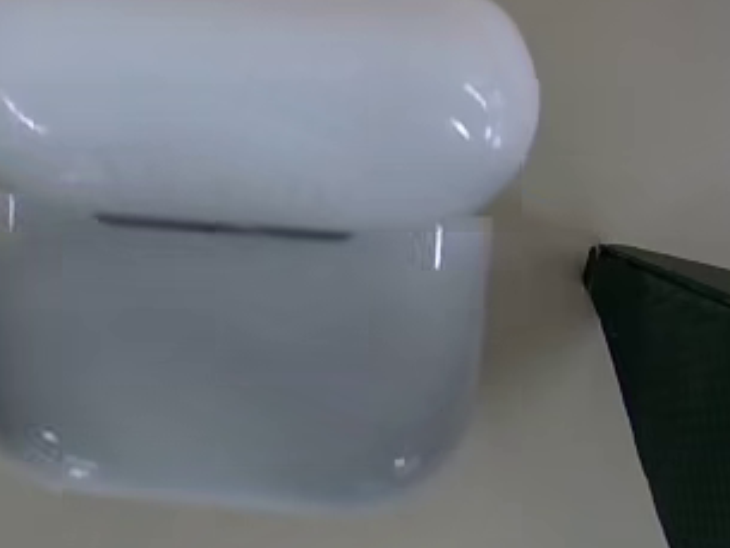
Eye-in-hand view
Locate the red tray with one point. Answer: I can't see the red tray here.
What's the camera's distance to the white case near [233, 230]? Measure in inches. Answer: 3.2 inches
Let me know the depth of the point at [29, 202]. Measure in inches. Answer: 3.1 inches
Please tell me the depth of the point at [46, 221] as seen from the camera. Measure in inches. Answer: 3.2 inches
